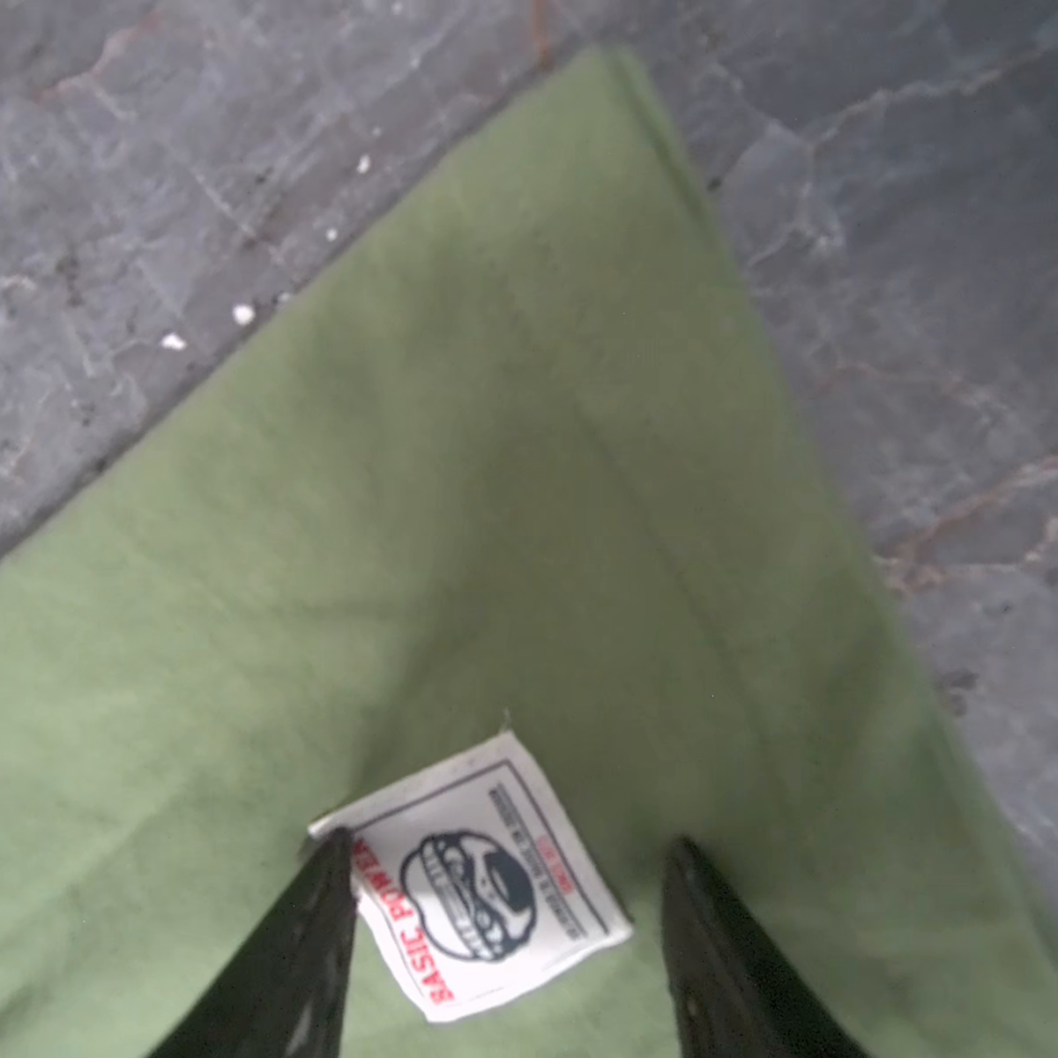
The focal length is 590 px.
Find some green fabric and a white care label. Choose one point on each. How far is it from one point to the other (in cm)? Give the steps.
Green fabric: pixel (479, 504), depth ~ 9.3 cm
White care label: pixel (485, 897), depth ~ 10.3 cm
Difference in the image plane ~ 6.4 cm
Depth difference = 10.3 - 9.3 = 1.0 cm
Straight-line distance = sqrt(difference in the image plane**2 + depth difference**2) = sqrt(6.4**2 + 1.0**2) = 6.5 cm
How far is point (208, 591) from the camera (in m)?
0.103
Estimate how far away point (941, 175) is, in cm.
7.7
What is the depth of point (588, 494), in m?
0.091
